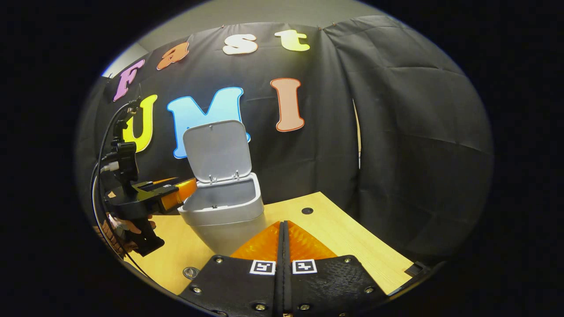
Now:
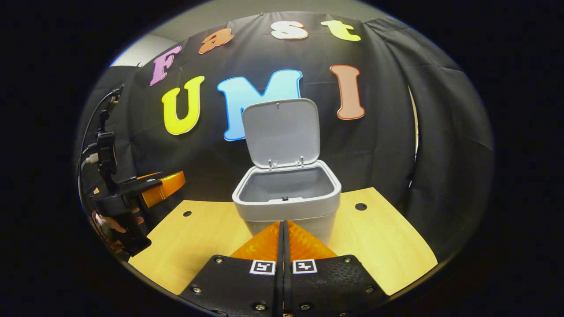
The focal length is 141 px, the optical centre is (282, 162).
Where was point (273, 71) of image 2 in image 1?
[217, 89]
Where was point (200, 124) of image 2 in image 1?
[153, 143]
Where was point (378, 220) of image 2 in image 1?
[325, 222]
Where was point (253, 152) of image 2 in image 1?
[195, 169]
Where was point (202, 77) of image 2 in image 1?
[156, 96]
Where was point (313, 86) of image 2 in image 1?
[252, 102]
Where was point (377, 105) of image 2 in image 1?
[318, 114]
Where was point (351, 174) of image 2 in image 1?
[295, 181]
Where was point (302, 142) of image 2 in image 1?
[235, 158]
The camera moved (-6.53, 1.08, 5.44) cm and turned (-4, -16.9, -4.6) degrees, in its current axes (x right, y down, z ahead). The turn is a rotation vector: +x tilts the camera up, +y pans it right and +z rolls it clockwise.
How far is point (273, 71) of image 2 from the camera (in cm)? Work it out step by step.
Match in image 1: (217, 89)
Lens distortion: too large to triangulate
Depth ≈ 45.2 cm
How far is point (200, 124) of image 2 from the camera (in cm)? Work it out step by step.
Match in image 1: (153, 143)
Lens distortion: too large to triangulate
Depth ≈ 52.1 cm
